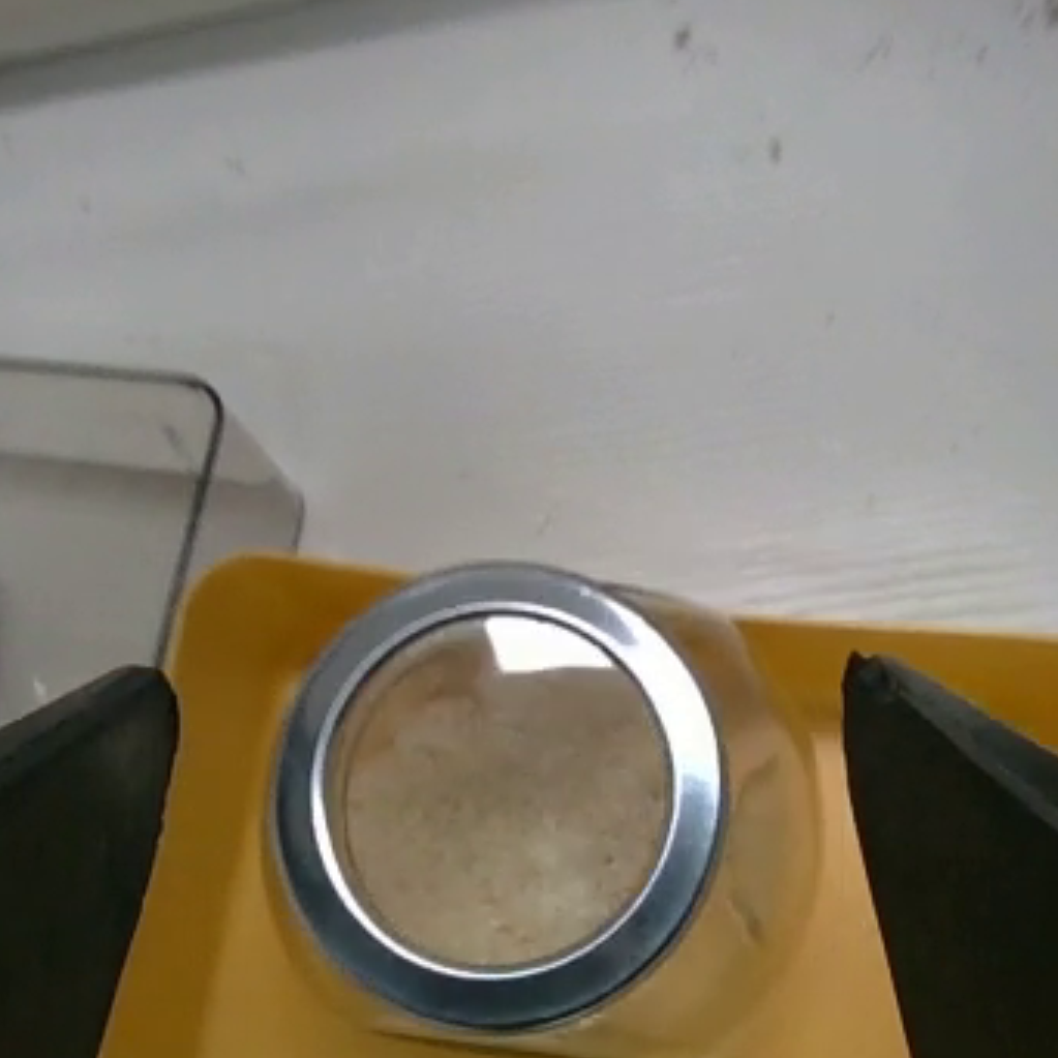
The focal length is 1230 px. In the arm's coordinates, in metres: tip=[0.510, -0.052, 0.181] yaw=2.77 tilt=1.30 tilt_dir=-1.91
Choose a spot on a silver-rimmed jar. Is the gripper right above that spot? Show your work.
Silver-rimmed jar: pixel (547, 814)
Going straight down, the gripper lands at: (541, 757)
Offset right in the picture: about 0.000 m
Offset up in the picture: about -0.009 m
Picture right, in the arm's axes = (cos(yaw), sin(yaw)) = (cos(2.77), sin(2.77)) = (-0.932, 0.363)
Picture up, in the arm's axes = (-sin(yaw), cos(yaw)) = (-0.363, -0.932)
Move = offset right * picture right + offset up * picture up = 0.000 * (-0.932, 0.363) + (-0.009) * (-0.363, -0.932) = (0.003, 0.008) m
Goal = tip + move = (0.510, -0.052) + (0.003, 0.008) = (0.513, -0.044) m
Length of the move = sqrt(0.003^2 + 0.008^2) = 0.009 m
Lined up (within 0.02 m)? 0.009 < 0.02, so yes
